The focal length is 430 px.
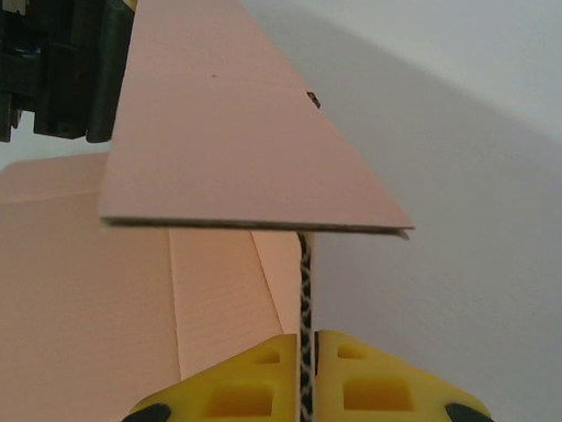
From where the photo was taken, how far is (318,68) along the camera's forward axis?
10.76 inches

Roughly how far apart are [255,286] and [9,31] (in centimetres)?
15.6

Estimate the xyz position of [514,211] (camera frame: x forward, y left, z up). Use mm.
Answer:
(206, -116, 0)

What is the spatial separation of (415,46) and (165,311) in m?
0.213

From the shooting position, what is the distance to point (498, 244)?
203 mm

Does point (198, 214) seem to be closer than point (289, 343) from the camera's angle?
Yes

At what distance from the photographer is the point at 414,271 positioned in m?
0.210

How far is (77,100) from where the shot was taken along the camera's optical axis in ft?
0.553

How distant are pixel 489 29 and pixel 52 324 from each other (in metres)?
0.298

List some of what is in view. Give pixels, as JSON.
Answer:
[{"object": "paper box", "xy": [212, 141]}]

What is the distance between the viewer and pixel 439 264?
0.681 ft

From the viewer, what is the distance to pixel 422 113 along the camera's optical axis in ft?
0.788

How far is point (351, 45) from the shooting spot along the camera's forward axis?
0.273m

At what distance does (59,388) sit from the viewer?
21.2 cm

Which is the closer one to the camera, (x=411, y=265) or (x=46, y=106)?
(x=46, y=106)

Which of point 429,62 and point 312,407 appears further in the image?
point 429,62

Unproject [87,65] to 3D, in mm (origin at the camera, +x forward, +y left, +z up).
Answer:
(164, 74, 55)

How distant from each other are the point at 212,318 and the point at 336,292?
0.066 meters
